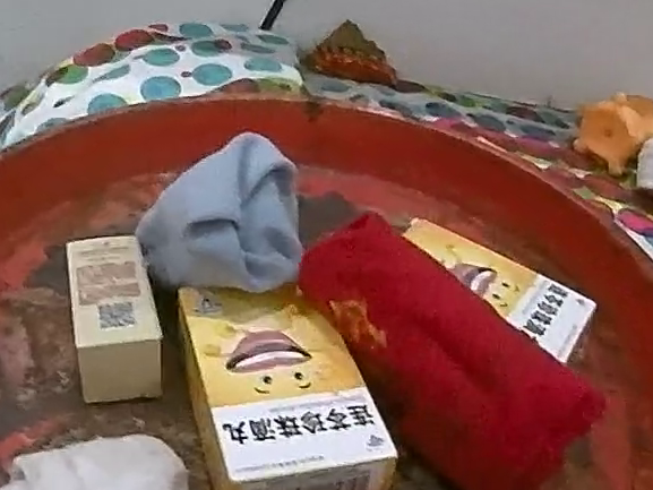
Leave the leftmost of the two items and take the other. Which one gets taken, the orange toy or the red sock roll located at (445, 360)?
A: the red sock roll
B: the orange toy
B
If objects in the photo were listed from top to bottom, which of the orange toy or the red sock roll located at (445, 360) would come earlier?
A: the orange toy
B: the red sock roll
A
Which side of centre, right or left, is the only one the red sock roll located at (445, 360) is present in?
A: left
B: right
B
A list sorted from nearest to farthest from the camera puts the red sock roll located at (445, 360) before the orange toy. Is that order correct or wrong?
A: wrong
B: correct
B
